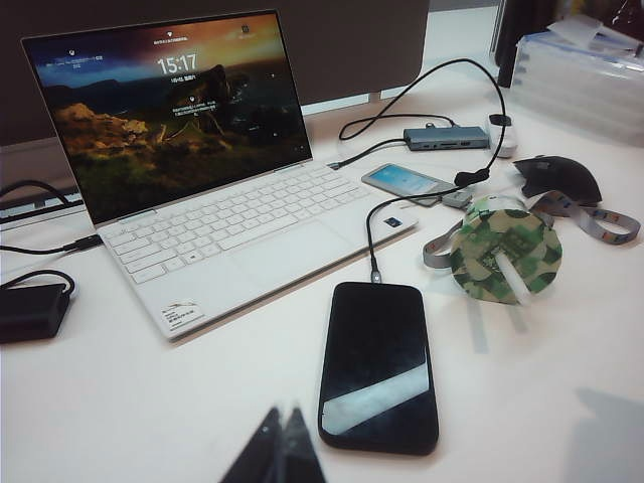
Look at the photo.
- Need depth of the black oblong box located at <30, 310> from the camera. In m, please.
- 0.380m
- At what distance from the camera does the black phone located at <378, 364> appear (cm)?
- 34.8cm
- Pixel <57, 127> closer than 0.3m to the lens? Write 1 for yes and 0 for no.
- 0
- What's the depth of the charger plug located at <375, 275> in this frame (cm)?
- 44.3cm
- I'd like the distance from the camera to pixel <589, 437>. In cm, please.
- 30.9cm
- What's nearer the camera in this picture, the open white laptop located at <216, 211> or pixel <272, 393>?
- pixel <272, 393>
